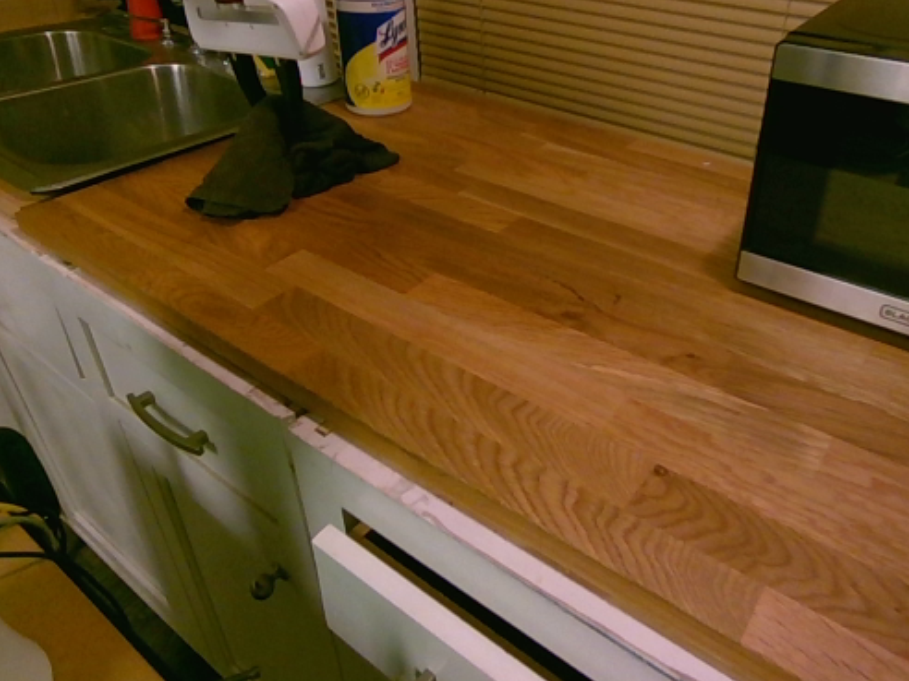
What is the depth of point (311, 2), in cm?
81.1
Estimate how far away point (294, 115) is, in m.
0.904
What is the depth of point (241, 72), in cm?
90.4
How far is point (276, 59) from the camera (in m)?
0.854
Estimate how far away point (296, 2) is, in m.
0.796
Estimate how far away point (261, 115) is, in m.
0.929
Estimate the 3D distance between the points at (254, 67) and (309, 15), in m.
0.139
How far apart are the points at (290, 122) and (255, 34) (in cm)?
11.3
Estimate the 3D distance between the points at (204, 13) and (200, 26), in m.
0.020
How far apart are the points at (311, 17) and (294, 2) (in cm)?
2.4
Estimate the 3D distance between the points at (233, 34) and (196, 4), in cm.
6.4
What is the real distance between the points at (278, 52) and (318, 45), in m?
0.050
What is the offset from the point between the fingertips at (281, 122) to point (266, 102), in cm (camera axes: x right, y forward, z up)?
-1.9, 0.1, 2.6
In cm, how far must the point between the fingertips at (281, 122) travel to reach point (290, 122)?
3.5
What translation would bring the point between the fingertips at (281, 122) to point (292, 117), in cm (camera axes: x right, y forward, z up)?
2.3, -2.9, 0.2
